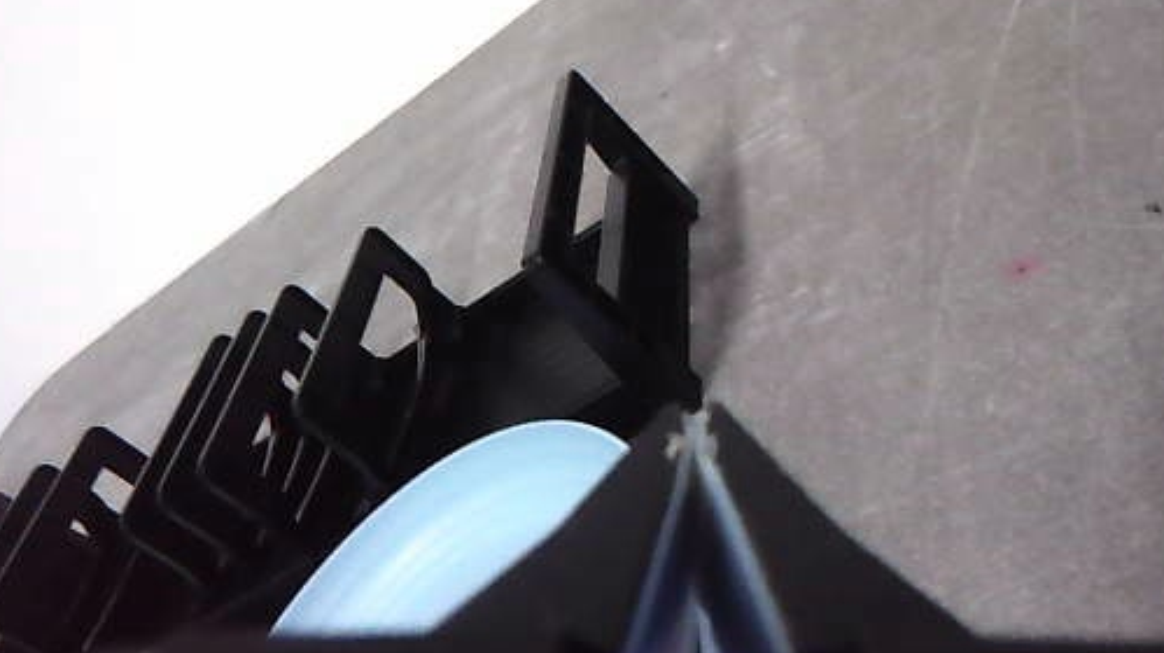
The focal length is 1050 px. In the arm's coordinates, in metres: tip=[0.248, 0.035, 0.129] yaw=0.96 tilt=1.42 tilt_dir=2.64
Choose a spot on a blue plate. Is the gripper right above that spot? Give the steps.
Blue plate: pixel (477, 511)
Spot straight below the gripper: below the image
Gap right in the image ≈ -0.158 m
Gap up in the image ≈ 0.148 m
Image right, in the arm's axes = (cos(yaw), sin(yaw)) = (cos(0.96), sin(0.96)) = (0.574, 0.819)
Image up, in the arm's axes = (-sin(yaw), cos(yaw)) = (-0.819, 0.574)
Move = gap right · image right + gap up · image up = -0.158 · (0.574, 0.819) + 0.148 · (-0.819, 0.574) = (-0.212, -0.044) m
New position = tip + move = (0.248, 0.035) + (-0.212, -0.044) = (0.036, -0.009) m
Length of the move = √((-0.212)² + (-0.044)²) = 0.217 m
Lined up (within 0.02 m)? 0.217 ≥ 0.02, so no
